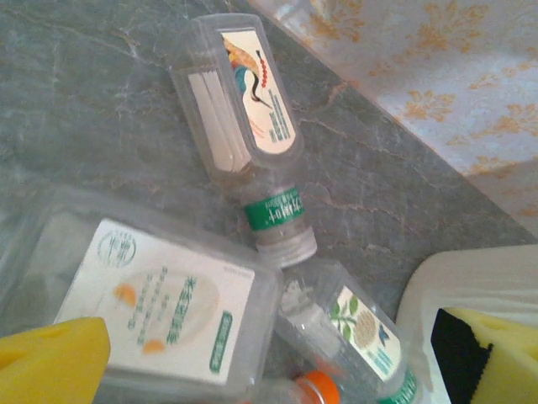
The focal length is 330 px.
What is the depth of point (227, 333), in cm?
17.6
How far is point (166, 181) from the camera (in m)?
0.223
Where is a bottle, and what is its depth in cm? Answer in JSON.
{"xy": [227, 80], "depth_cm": 19.2}
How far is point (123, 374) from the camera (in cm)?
14.8
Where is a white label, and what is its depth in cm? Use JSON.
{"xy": [171, 302], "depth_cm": 16.4}
